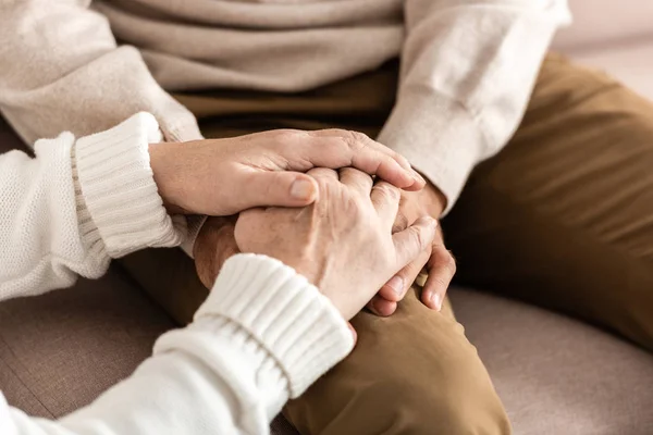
Input: Guess the length of the white ribbed cuff near column 281, row 317. Tell me briefly.
Output: Around 0.088 m, longest side.
Input: what is distance of the white ribbed cuff near column 281, row 317 to the camera
Tell me briefly.
Output: Around 0.682 m.
